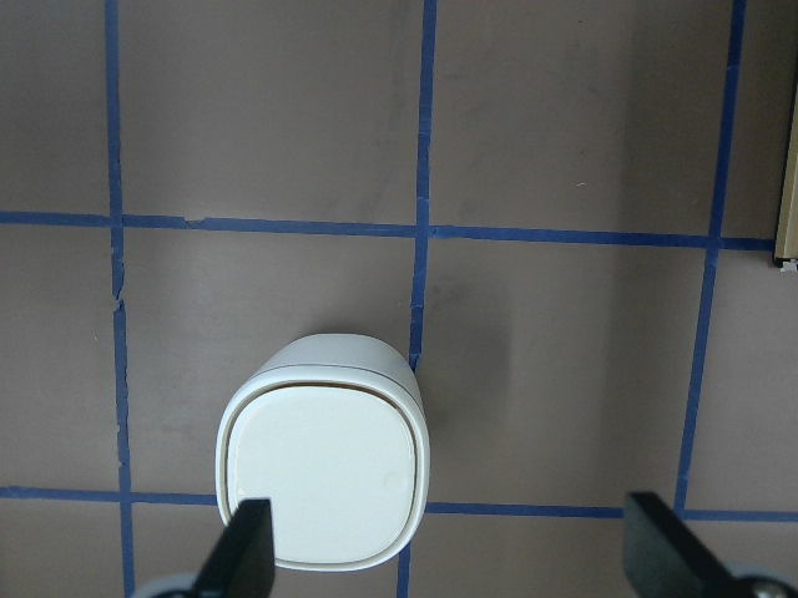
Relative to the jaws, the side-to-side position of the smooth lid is 57mm left.
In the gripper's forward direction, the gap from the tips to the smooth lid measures 182mm.
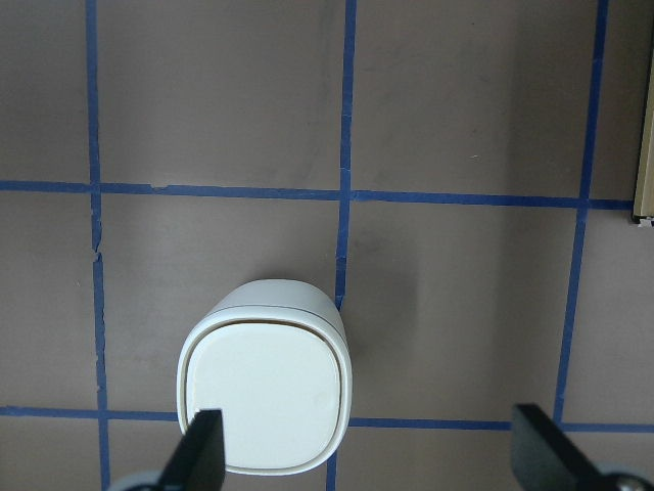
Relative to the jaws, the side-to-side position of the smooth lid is 55mm left.
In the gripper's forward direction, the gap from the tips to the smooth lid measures 182mm.
